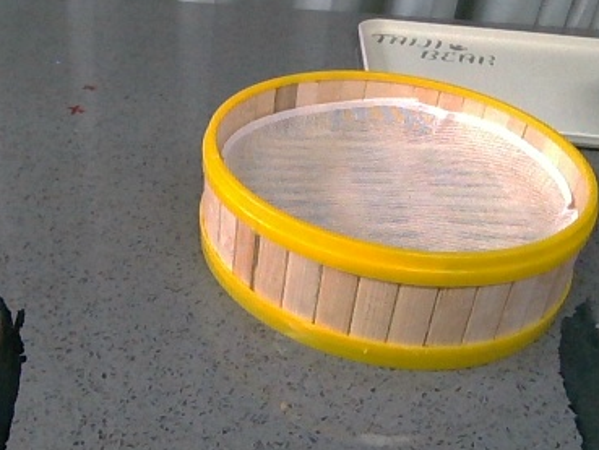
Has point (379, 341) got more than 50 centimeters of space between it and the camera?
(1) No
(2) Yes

1

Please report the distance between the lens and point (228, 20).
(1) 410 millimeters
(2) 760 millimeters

2

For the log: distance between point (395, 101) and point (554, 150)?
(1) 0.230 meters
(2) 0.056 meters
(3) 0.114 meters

3

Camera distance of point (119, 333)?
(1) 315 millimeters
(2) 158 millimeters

1

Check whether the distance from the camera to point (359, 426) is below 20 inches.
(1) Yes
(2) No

1

